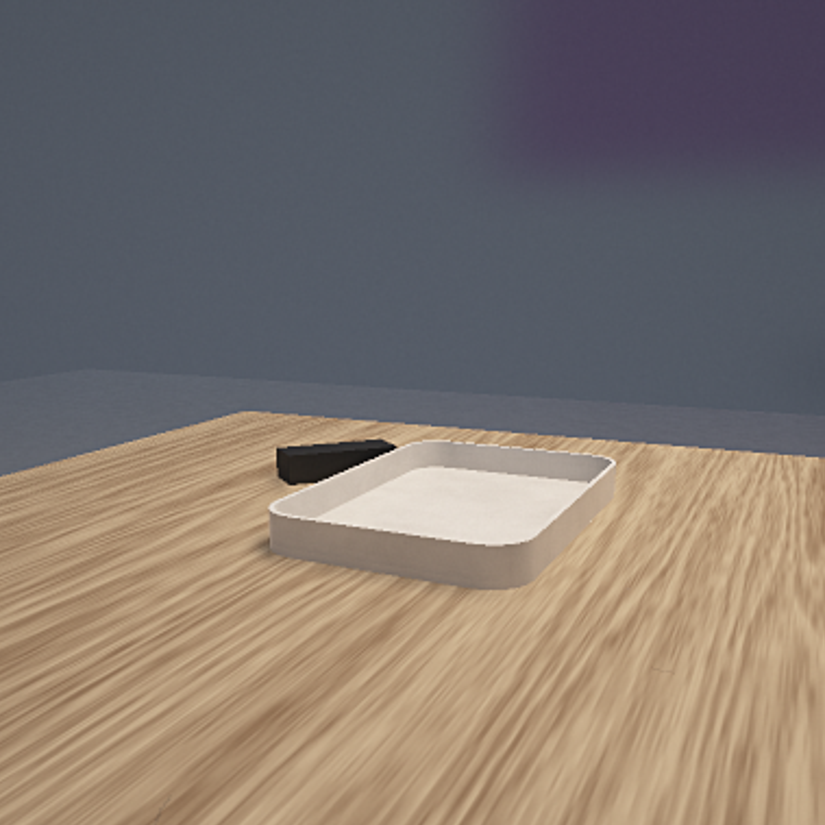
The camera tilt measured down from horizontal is 9 degrees.
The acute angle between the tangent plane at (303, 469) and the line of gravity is 0 degrees.
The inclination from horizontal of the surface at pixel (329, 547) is 90 degrees.
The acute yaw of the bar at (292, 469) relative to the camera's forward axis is 65 degrees.
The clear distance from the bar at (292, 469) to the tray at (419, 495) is 6mm.
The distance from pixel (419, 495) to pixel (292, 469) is 89mm.
